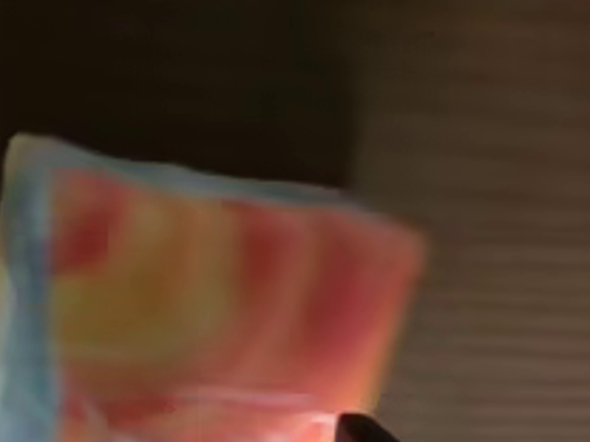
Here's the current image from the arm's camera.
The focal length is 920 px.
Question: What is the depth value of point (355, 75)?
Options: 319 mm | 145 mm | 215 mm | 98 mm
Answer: 145 mm

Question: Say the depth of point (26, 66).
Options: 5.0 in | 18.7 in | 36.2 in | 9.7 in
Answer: 5.0 in

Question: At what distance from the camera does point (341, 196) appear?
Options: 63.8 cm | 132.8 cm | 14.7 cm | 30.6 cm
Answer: 14.7 cm

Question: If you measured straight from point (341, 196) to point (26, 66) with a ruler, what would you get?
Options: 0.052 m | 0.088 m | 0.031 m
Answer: 0.052 m

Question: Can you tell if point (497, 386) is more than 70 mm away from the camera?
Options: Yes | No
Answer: Yes

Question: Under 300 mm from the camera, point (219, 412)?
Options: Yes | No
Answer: Yes

